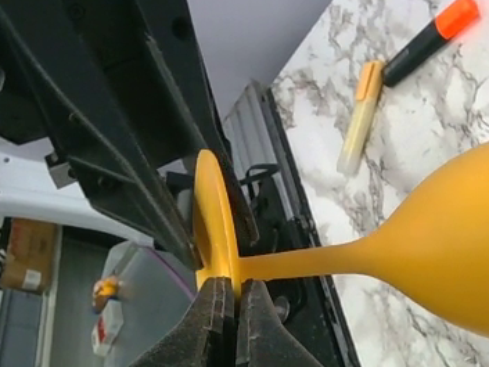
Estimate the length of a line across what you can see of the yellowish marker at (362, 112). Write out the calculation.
Actual size ≈ 11.7 cm
Edges: (347, 175), (376, 61)
Apparent size = √((376 − 347)² + (175 − 61)²) = 118 px
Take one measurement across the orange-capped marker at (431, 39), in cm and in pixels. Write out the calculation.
Actual size ≈ 10.7 cm
Edges: (383, 82), (475, 1)
Apparent size = √((475 − 383)² + (82 − 1)²) = 123 px
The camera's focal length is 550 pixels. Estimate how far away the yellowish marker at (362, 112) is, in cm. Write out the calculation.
Distance from the camera = focal length × actual size ÷ apparent size = 550 × 11.7 ÷ 118 = 54.5 cm
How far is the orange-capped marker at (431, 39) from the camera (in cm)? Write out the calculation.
Distance from the camera = focal length × actual size ÷ apparent size = 550 × 10.7 ÷ 123 = 47.8 cm
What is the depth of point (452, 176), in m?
0.18
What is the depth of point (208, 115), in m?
0.19
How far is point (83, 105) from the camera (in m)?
0.18
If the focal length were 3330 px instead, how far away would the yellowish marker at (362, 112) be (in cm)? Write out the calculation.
Distance from the camera = focal length × actual size ÷ apparent size = 3330 × 11.7 ÷ 118 = 330.2 cm
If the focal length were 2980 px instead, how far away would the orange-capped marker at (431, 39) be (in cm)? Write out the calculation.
Distance from the camera = focal length × actual size ÷ apparent size = 2980 × 10.7 ÷ 123 = 259.2 cm
